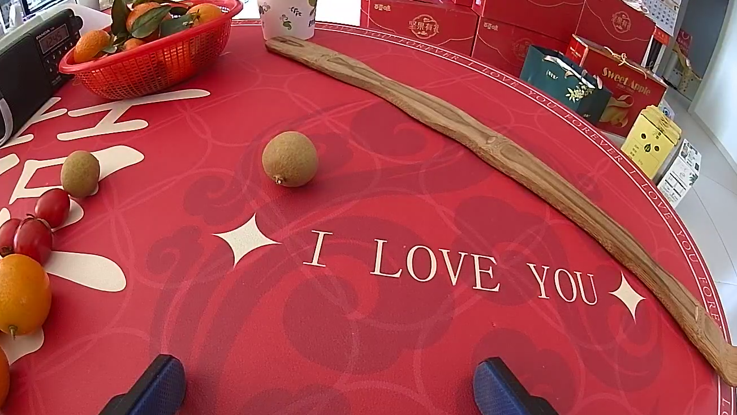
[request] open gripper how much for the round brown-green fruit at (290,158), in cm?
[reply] about 2.7cm
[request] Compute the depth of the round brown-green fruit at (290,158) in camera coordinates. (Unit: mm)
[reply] about 150mm
